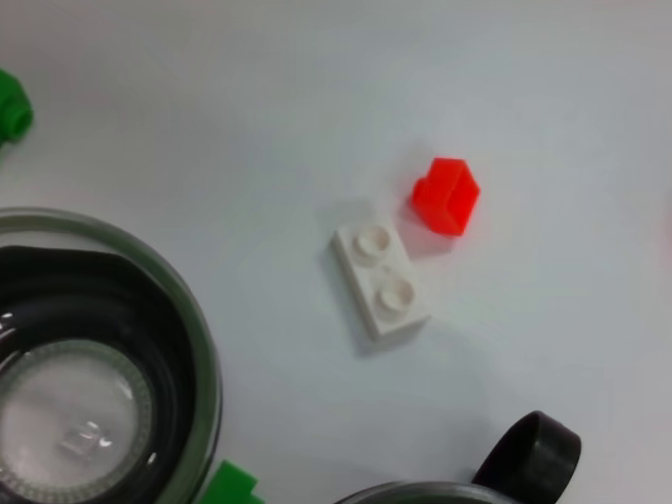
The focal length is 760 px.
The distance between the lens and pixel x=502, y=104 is 23.2 cm.
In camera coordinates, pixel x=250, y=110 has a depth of 22.2 cm.
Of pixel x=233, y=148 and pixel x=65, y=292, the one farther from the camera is pixel x=233, y=148.
